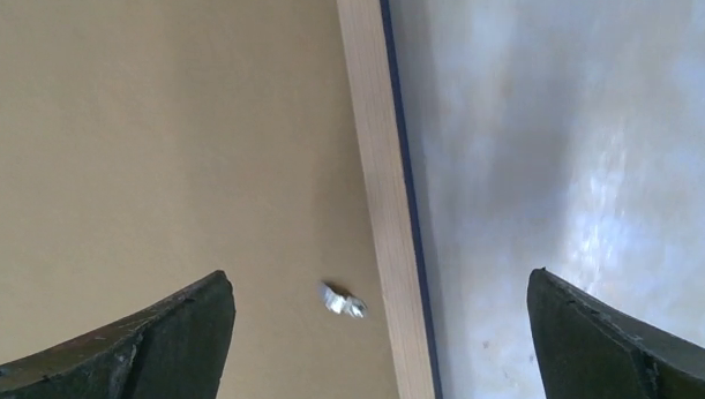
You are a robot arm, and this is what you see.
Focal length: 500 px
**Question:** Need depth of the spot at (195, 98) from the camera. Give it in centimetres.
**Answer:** 21.1 cm.

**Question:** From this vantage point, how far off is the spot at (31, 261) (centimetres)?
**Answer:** 25.1 cm.

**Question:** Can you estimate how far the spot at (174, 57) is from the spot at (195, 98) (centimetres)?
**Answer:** 1.8 cm.

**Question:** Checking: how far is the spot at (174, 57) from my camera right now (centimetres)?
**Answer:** 20.9 cm.

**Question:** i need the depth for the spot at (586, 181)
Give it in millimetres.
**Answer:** 178 mm.

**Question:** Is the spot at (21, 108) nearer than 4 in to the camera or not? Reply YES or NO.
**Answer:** NO.

